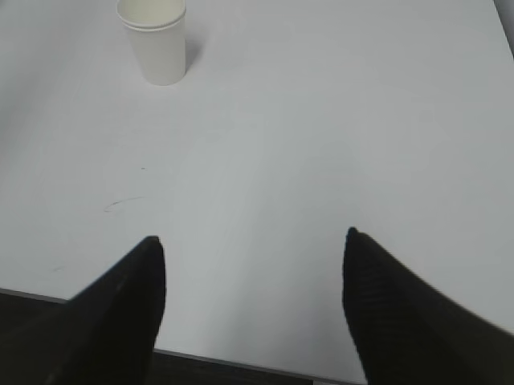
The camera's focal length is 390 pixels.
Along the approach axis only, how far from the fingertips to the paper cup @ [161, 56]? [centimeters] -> Approx. 35.9 cm.
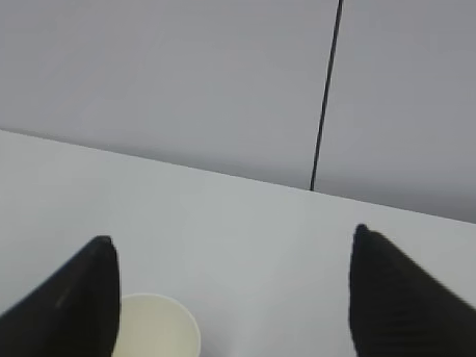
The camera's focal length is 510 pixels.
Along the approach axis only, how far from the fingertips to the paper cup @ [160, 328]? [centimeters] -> Approx. 18.1 cm.
